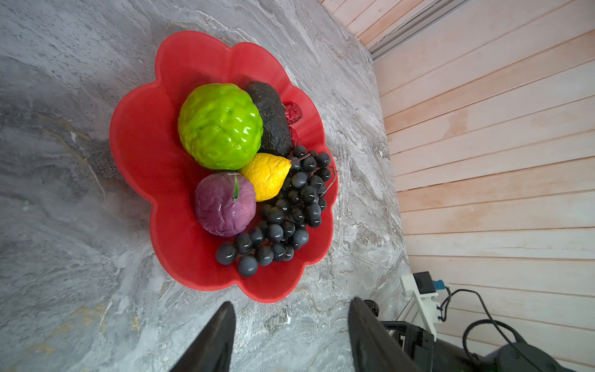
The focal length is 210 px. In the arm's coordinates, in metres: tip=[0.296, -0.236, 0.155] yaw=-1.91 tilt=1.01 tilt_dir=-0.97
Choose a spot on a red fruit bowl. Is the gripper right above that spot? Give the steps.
Red fruit bowl: at (195, 61)
Where the gripper would land: (205, 291)
Offset right in the image ≈ -0.029 m
Offset up in the image ≈ 0.186 m
Image right, in the arm's axes = (cos(yaw), sin(yaw)) = (cos(-1.91), sin(-1.91)) = (-0.333, -0.943)
Image up, in the arm's axes = (-sin(yaw), cos(yaw)) = (0.943, -0.333)
Move = offset right × image right + offset up × image up = -0.029 × (-0.333, -0.943) + 0.186 × (0.943, -0.333) = (0.185, -0.035) m
Goal = tip + move = (0.296, -0.236) + (0.185, -0.035) = (0.481, -0.271) m
Distance to move = √(0.185² + (-0.035)²) = 0.188 m
Lined up (within 0.02 m)? 0.188 ≥ 0.02, so no
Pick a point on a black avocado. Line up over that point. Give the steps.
Black avocado: at (275, 142)
Where the gripper would land: (205, 291)
Offset right in the image ≈ 0.066 m
Offset up in the image ≈ 0.142 m
Image right, in the arm's axes = (cos(yaw), sin(yaw)) = (cos(-1.91), sin(-1.91)) = (-0.333, -0.943)
Image up, in the arm's axes = (-sin(yaw), cos(yaw)) = (0.943, -0.333)
Move = offset right × image right + offset up × image up = 0.066 × (-0.333, -0.943) + 0.142 × (0.943, -0.333) = (0.112, -0.110) m
Goal = tip + move = (0.296, -0.236) + (0.112, -0.110) = (0.408, -0.346) m
Distance to move = √(0.112² + (-0.110)²) = 0.157 m
Lined up before the move (within 0.02 m)? 0.157 ≥ 0.02, so no
